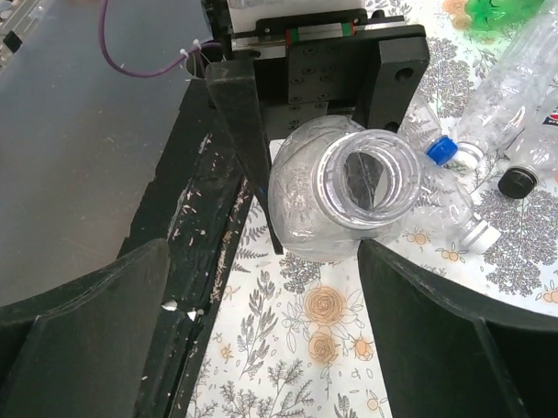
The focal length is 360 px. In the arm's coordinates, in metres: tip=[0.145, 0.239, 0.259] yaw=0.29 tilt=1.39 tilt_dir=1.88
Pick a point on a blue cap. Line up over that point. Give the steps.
Blue cap: pixel (444, 148)
Where the gripper would land: (294, 341)
Offset right in the image ≈ 0.173 m
Offset up in the image ≈ 0.189 m
Image right, in the arm's axes = (cos(yaw), sin(yaw)) = (cos(0.29), sin(0.29)) = (0.958, 0.286)
Image up, in the arm's axes = (-sin(yaw), cos(yaw)) = (-0.286, 0.958)
Move = offset right × image right + offset up × image up = 0.173 × (0.958, 0.286) + 0.189 × (-0.286, 0.958) = (0.112, 0.231) m
Target = tip + move = (0.145, 0.239) + (0.112, 0.231) = (0.257, 0.470) m
Distance to move = √(0.112² + 0.231²) = 0.257 m
Lined up to begin with (within 0.02 m)? 0.257 ≥ 0.02, so no
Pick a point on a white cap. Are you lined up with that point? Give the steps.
White cap: pixel (485, 235)
Where the gripper would land: (294, 341)
Offset right in the image ≈ 0.186 m
Offset up in the image ≈ 0.083 m
Image right, in the arm's axes = (cos(yaw), sin(yaw)) = (cos(0.29), sin(0.29)) = (0.958, 0.286)
Image up, in the arm's axes = (-sin(yaw), cos(yaw)) = (-0.286, 0.958)
Move = offset right × image right + offset up × image up = 0.186 × (0.958, 0.286) + 0.083 × (-0.286, 0.958) = (0.154, 0.133) m
Target = tip + move = (0.145, 0.239) + (0.154, 0.133) = (0.299, 0.372) m
Distance to move = √(0.154² + 0.133²) = 0.203 m
Lined up (within 0.02 m)? 0.203 ≥ 0.02, so no
